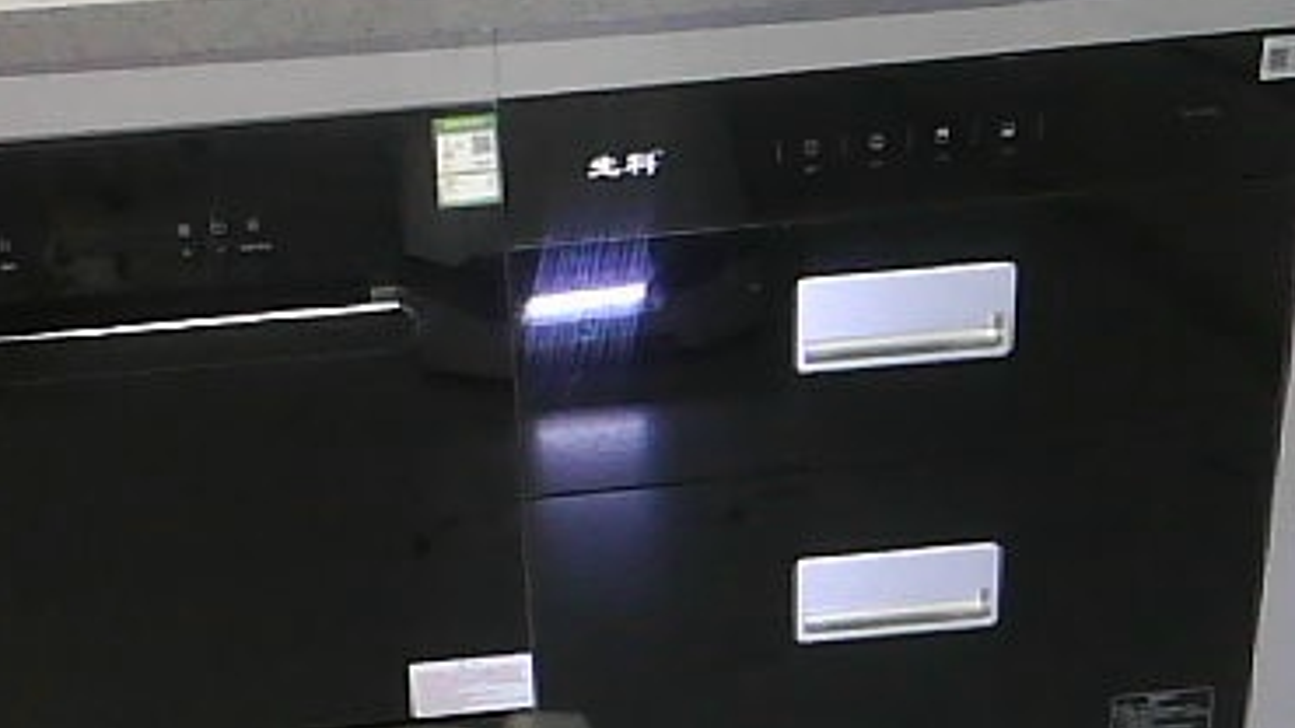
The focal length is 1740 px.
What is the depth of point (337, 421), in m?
1.295
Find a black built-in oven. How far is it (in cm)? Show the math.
Pixel: (901, 369)
Edges: (524, 461), (1284, 393)
Size in pixels = √((1284 − 524)² + (461 − 393)²) = 763 px
Actual size ≈ 58.5 cm
Distance = focal length × actual size ÷ size in pixels = 1740 × 58.5 ÷ 763 = 133.4 cm
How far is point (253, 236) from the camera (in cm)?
123.8
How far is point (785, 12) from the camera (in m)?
1.192
